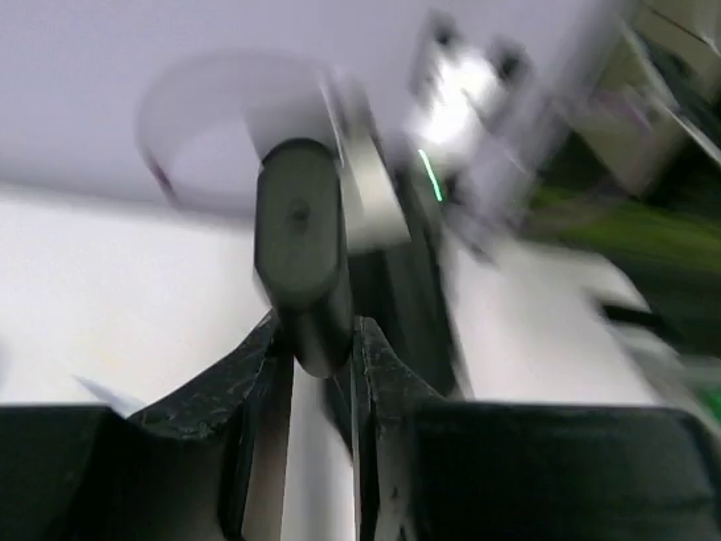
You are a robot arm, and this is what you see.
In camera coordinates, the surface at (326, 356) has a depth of 4.3 in.
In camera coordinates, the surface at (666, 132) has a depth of 121.6 in.
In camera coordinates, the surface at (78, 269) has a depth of 27.9 in.
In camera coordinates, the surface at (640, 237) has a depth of 115.7 in.
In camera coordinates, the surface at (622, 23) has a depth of 26.3 in.
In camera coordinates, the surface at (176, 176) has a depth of 31.5 in.
